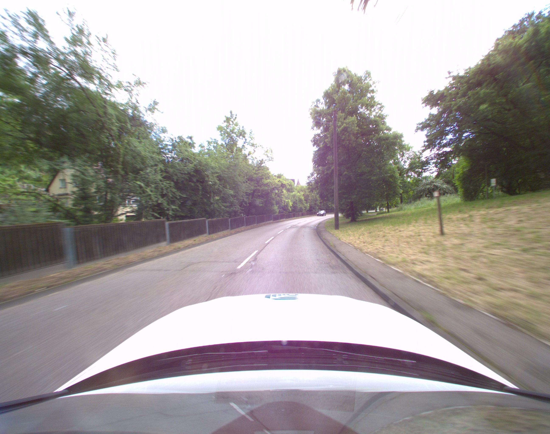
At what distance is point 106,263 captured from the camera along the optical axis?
590cm

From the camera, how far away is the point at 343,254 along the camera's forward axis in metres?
7.50

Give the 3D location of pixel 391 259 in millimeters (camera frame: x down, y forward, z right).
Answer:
(1269, 6079, 3317)

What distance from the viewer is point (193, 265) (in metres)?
6.51

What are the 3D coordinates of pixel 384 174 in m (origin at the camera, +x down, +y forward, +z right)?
(-4.16, 20.88, 10.76)

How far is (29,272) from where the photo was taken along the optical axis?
4.31 metres

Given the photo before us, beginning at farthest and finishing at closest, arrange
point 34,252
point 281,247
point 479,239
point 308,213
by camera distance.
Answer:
point 308,213 → point 281,247 → point 479,239 → point 34,252

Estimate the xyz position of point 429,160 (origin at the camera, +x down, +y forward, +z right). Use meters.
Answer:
(-5.41, 20.52, 15.00)

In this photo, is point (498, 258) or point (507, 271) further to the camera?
point (498, 258)

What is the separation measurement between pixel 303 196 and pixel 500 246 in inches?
2224

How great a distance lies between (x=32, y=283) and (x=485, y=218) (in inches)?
550

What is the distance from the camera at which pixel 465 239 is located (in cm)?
663

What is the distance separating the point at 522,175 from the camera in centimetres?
1780

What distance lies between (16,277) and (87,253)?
146 cm

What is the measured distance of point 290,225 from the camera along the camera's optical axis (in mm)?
26669

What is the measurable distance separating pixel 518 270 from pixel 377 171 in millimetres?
20792

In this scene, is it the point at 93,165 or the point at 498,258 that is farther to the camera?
the point at 93,165

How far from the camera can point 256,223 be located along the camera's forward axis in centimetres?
2494

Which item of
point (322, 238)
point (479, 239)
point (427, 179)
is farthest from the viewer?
point (427, 179)

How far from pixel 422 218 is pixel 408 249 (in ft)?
25.8

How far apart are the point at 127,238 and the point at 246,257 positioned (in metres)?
4.03

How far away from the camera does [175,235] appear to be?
31.8 feet

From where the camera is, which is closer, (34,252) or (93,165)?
(34,252)
